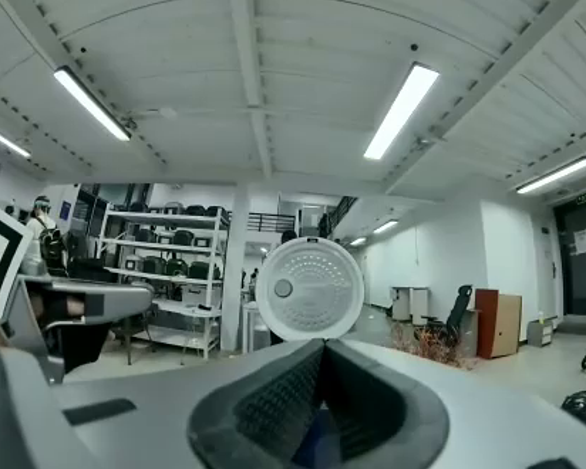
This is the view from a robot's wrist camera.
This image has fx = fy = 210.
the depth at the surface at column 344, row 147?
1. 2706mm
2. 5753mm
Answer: 1.
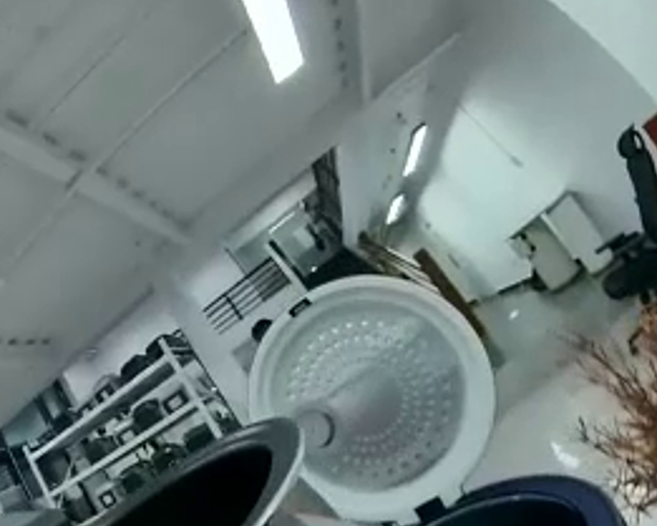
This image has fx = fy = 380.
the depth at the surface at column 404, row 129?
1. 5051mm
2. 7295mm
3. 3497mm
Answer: 1.
